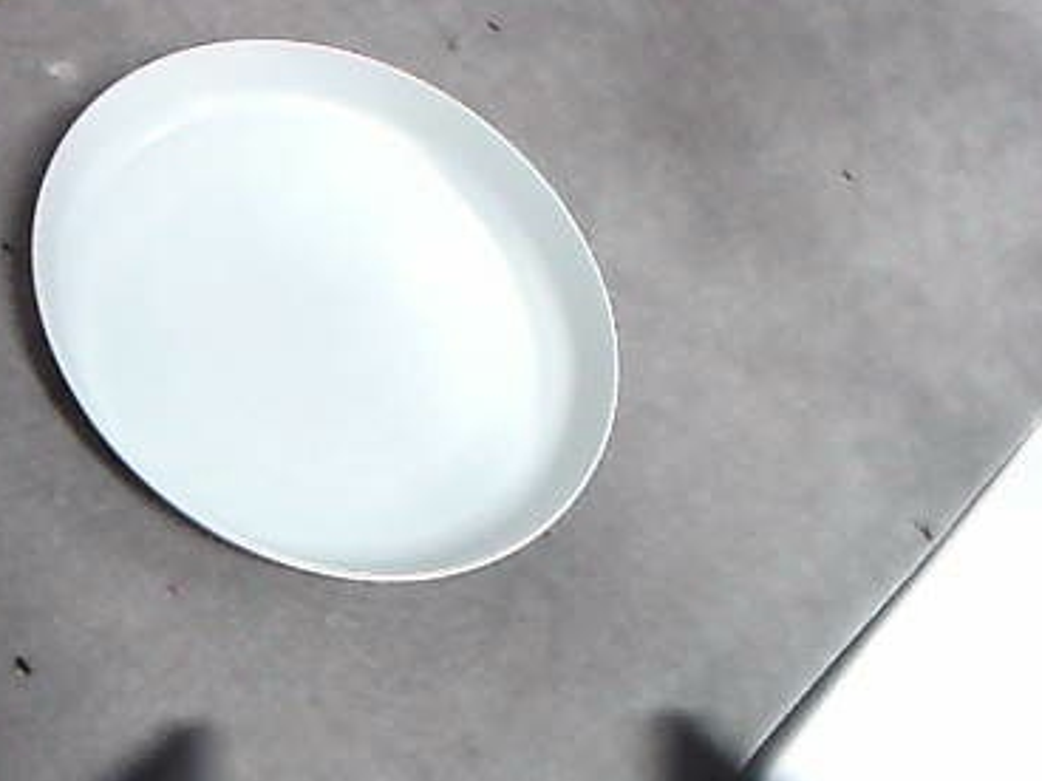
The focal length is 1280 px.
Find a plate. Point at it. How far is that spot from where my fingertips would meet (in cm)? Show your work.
Where the fingertips would meet: at (448, 752), depth: about 12.3 cm
Plate: at (324, 307), depth: about 40.4 cm
Forward = object depth - fingertip depth = 40.4 - 12.3 = 28.1 cm
Right of the fingertips: about -3.7 cm
Down from the fingertips: about -7.3 cm
Distance = sqrt(forward^2 + right^2 + down^2) = sqrt(28.1^2 + (-3.7)^2 + (-7.3)^2) = 29.3 cm
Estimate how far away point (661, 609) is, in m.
0.413
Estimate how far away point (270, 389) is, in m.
0.383
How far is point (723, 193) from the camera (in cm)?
51.0
